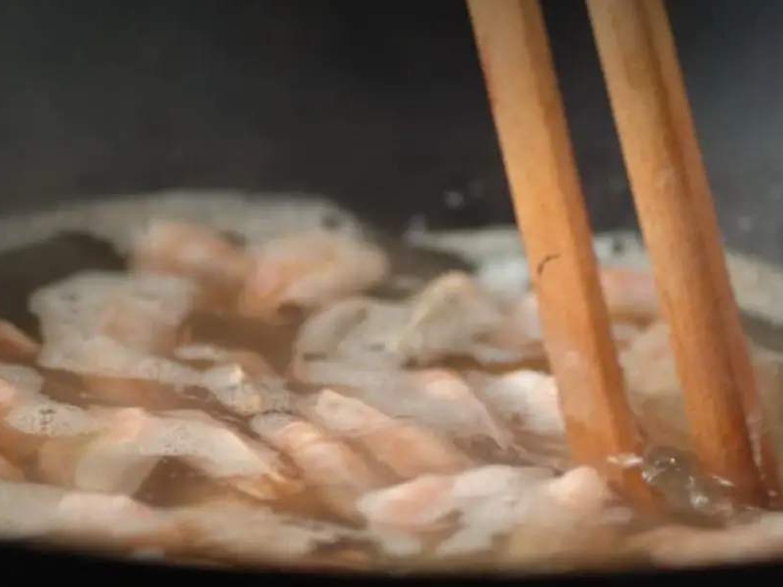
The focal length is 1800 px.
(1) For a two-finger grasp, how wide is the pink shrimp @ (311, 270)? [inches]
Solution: 0.4 inches
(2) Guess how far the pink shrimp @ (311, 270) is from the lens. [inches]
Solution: 10.8 inches
